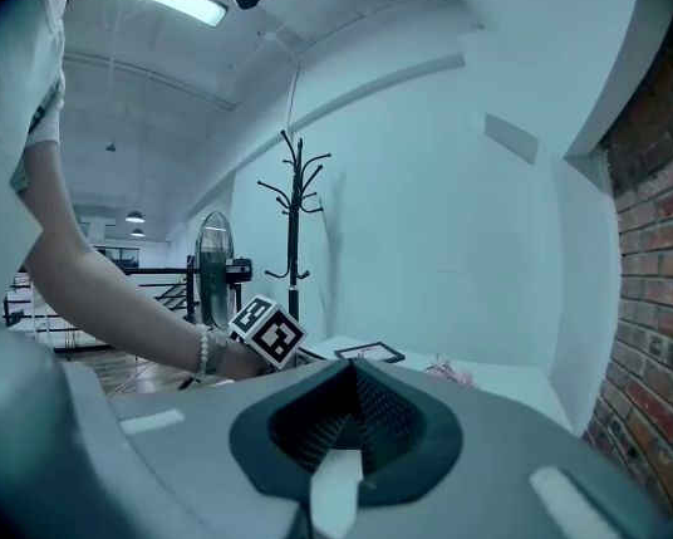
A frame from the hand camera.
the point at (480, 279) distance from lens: 57 centimetres.
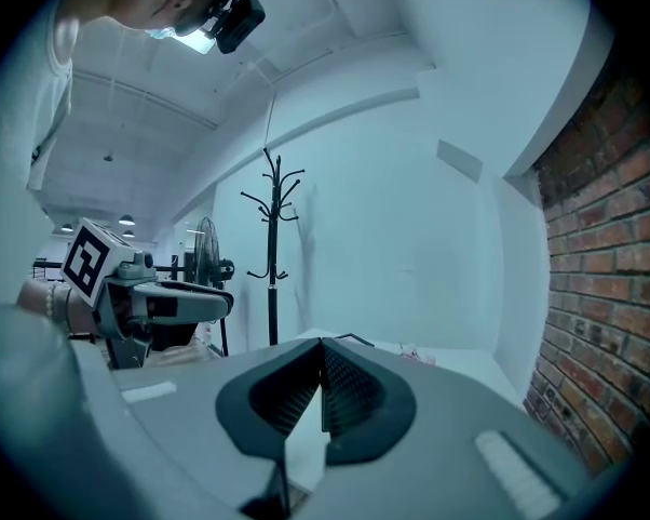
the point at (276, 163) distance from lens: 84 centimetres.
